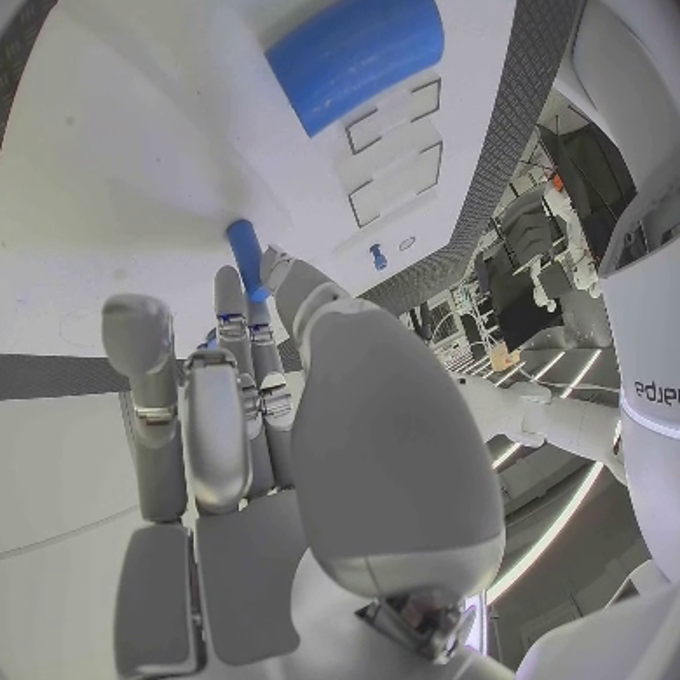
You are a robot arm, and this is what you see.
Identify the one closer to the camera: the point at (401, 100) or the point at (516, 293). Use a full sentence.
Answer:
Of the point at (401, 100) and the point at (516, 293), the lower depth value goes to the point at (401, 100).
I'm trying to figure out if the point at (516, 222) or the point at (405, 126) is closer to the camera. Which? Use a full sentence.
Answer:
Of the point at (405, 126) and the point at (516, 222), the one nearer the lens is the point at (405, 126).
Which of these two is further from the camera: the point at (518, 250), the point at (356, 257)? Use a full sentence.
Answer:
Comparing how far the point at (518, 250) and the point at (356, 257) are from the camera, the farther is the point at (518, 250).
